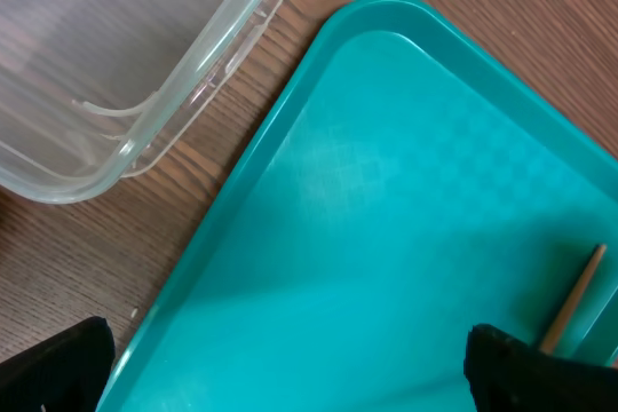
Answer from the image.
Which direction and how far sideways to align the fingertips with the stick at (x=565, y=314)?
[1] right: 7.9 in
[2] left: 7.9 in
1
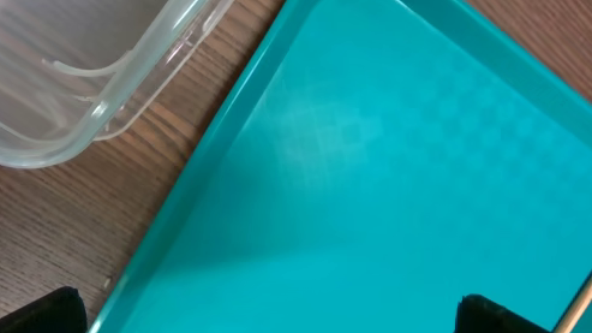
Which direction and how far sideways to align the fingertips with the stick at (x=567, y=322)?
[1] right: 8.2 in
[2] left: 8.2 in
1
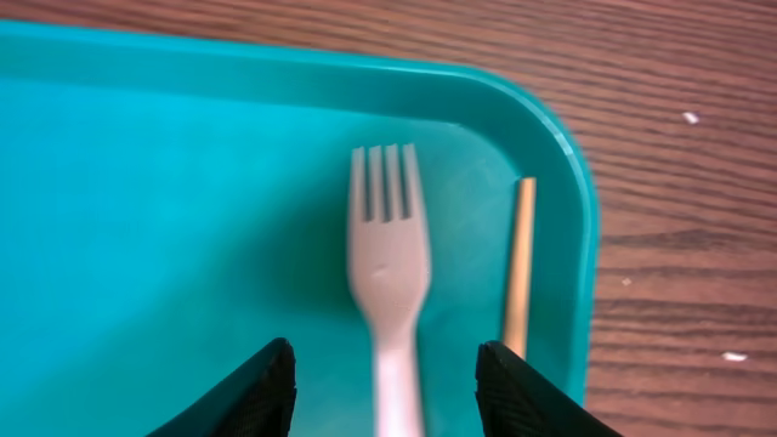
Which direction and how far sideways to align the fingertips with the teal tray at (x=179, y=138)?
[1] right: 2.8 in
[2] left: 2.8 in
2
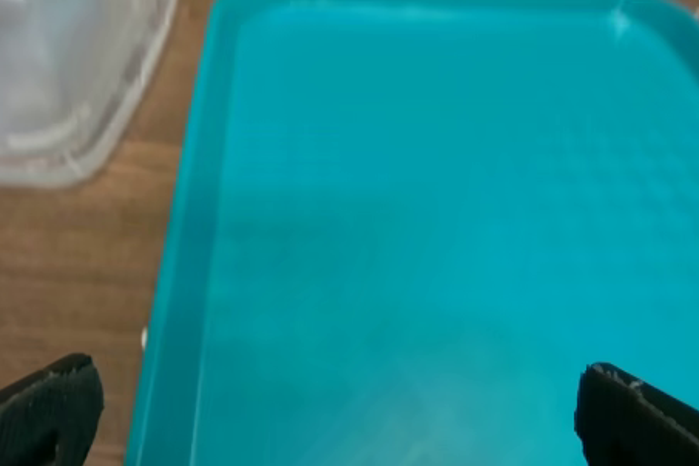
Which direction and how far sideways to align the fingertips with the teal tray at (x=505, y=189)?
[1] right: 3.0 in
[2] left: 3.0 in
1
